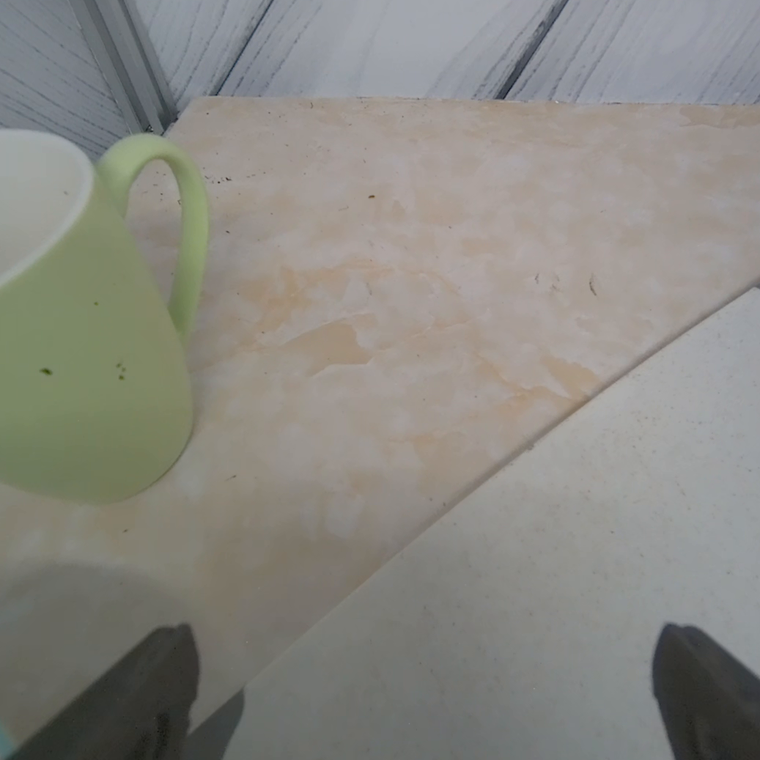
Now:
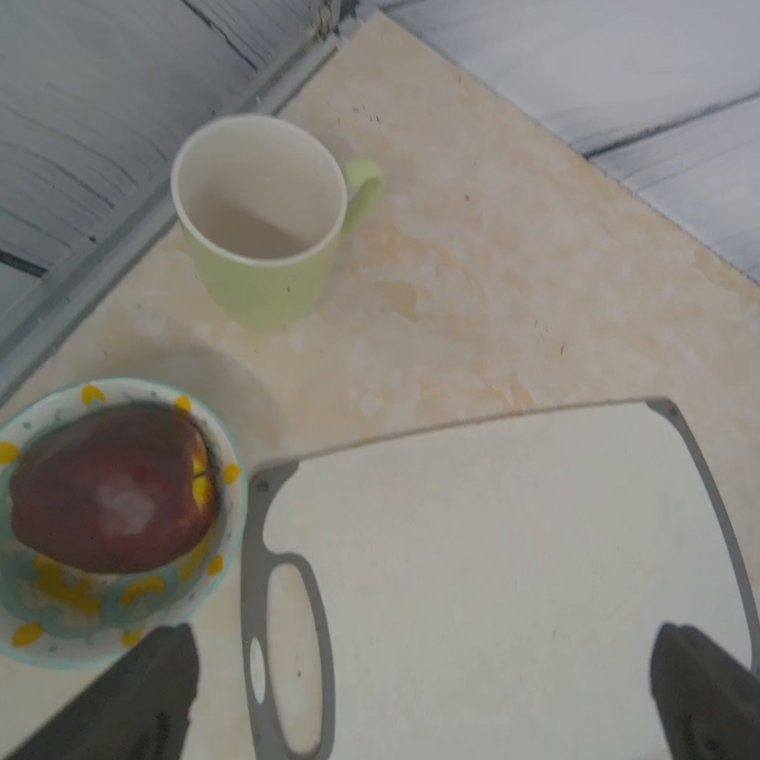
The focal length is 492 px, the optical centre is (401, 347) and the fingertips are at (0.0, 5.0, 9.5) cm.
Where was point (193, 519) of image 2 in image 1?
out of view
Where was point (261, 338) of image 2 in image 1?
[129, 506]
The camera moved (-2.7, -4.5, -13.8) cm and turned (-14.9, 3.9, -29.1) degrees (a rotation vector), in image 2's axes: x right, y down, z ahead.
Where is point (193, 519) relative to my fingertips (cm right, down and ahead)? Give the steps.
Same point in image 1: out of view, so can't triangulate
Depth ≈ 22.0 cm
Right of the camera ≈ -9.3 cm
Down from the camera ≈ 7.2 cm
Offset = (right, down, depth) − fingertips = (-9.3, 7.2, 22.0) − (0.0, 5.0, 9.5) = (-9.3, 2.2, 12.5) cm
Between the fingers? no
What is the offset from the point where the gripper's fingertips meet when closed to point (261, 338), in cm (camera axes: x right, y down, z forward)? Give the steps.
Same point in image 1: (129, 506)
Lens distortion: small
With the camera's turn undone = (129, 506) rotated by (14.9, -3.9, 29.1) degrees = (75, 219)
Parallax in x = 75 − 261 = -186 px
Pixels from centre = 75 − 401 = -326 px
Depth = (focal length × move right − pixels from centre × move ahead) ÷ parallax = (492 × (-2.7) − (-326) × (-13.8)) ÷ (-186) = (-1328.4 − 4498.8) ÷ (-186) = -5827.2 ÷ (-186) = 31.3 cm
Right of the camera = (x − centre x) × depth ÷ focal length = (261 − 401) × 31.3 ÷ 492 = -8.9 cm
Down from the camera = (y − centre y) × depth ÷ focal length = (338 − 347) × 31.3 ÷ 492 = -0.6 cm
Offset = (right, down, depth) − fingertips = (-8.9, -0.6, 31.3) − (0.0, 5.0, 9.5) = (-8.9, -5.6, 21.8) cm
Between the fingers? no
